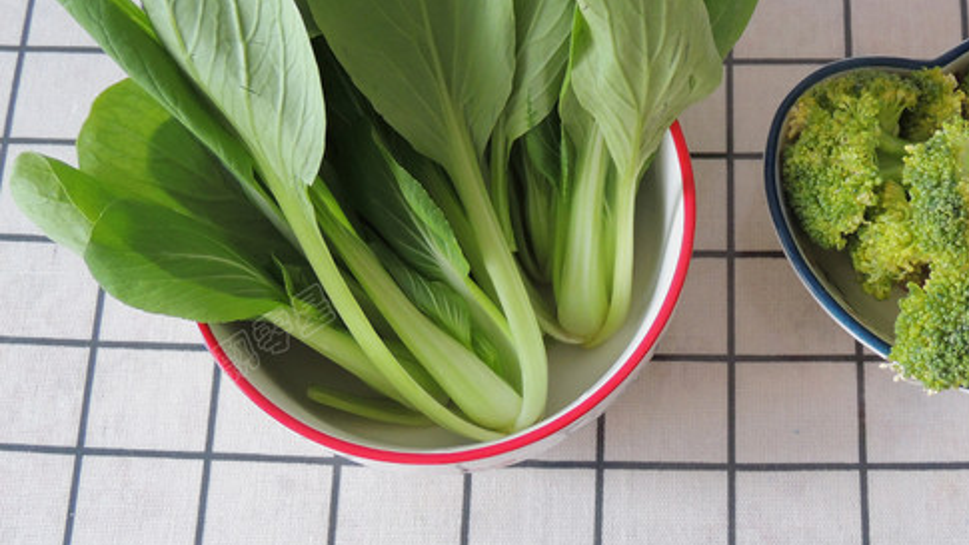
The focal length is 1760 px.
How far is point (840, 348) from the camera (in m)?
0.630
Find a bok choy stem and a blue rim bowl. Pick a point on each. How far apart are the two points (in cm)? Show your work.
Bok choy stem: at (502, 272), depth: about 55.6 cm
Blue rim bowl: at (882, 312), depth: about 61.0 cm
Difference across the image: about 13.0 cm
Depth difference = 61.0 - 55.6 = 5.4 cm
Total distance = sqrt(difference across the image^2 + depth difference^2) = sqrt(13.0^2 + 5.4^2) = 14.1 cm
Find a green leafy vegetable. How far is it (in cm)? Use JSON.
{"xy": [424, 32], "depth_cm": 52.1}
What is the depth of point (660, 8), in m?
0.490
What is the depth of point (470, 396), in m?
0.568
